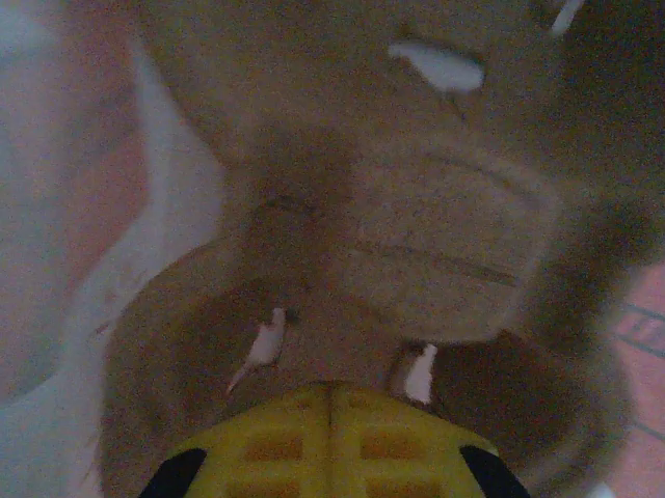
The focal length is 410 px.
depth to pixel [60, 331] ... 0.13 m
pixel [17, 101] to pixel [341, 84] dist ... 0.08 m
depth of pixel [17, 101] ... 0.10 m
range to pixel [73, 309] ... 0.12 m
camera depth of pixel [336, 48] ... 0.10 m
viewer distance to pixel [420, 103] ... 0.10 m
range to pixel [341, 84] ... 0.10 m
